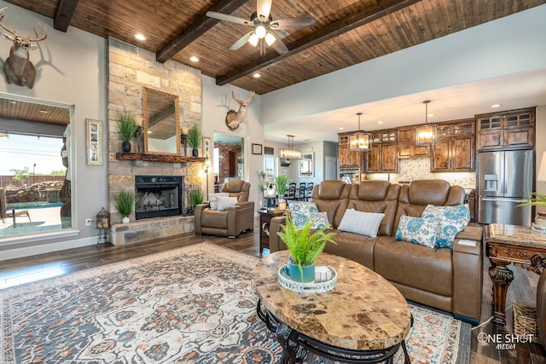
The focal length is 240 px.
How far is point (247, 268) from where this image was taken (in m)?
3.14

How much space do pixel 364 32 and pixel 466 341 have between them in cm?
420

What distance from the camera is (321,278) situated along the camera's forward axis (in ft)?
5.24

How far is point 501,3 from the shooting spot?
323 centimetres

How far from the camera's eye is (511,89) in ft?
13.7

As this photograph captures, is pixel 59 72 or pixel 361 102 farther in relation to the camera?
pixel 361 102

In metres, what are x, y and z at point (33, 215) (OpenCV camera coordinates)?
(-3.88, 0.54, 3.93)

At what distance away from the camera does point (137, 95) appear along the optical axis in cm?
474

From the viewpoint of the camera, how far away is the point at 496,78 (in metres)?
3.65

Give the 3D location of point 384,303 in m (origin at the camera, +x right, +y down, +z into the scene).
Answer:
(0.61, 0.67, 1.32)

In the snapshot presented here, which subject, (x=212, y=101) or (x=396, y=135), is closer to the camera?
(x=212, y=101)

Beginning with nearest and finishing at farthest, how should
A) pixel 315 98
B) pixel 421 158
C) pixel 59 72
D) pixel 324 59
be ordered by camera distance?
pixel 59 72 < pixel 324 59 < pixel 315 98 < pixel 421 158

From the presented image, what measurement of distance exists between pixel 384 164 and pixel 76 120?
7.82 metres

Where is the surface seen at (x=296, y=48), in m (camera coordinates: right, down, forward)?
(0.42, -2.39, 4.32)

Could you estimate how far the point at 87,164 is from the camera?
4246mm

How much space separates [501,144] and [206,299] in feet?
23.4

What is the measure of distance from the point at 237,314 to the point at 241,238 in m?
2.67

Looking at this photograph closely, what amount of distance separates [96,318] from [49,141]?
11.7 feet

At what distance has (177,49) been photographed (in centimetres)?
444

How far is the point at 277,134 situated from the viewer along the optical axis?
8.96 m

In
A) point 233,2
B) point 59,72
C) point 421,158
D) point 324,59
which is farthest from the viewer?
point 421,158

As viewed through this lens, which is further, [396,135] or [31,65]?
[396,135]

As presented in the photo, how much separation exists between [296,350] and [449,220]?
1983 mm
